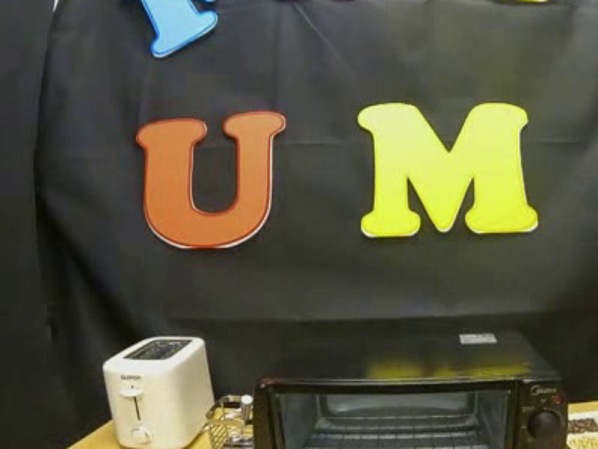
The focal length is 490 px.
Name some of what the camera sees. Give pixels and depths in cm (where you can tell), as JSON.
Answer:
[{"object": "black electric oven", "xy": [393, 414], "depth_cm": 61.8}, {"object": "white toaster", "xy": [156, 392], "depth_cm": 61.6}, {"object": "small wire basket", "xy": [230, 434]}]

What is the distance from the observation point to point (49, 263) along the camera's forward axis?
911mm

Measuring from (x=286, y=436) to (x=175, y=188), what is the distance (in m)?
0.60

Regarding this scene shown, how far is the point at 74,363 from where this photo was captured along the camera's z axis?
92.1 cm

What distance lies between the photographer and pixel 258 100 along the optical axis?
91.1 centimetres

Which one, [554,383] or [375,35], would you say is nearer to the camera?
[554,383]

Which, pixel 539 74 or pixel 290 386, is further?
pixel 539 74

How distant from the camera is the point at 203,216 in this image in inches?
35.60

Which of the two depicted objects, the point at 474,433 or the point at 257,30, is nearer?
the point at 474,433

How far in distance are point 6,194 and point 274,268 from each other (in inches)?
21.98

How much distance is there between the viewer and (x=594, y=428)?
1.706 ft

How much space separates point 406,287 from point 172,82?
652 millimetres

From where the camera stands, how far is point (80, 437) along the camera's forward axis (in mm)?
891

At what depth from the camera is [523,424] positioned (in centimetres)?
37.9

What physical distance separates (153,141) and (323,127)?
338 millimetres

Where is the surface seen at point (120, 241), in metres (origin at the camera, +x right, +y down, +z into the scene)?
(-0.356, 0.031, 0.912)

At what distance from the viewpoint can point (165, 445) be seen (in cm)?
60.8

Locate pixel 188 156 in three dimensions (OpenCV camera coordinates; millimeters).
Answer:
(-218, -151, 916)
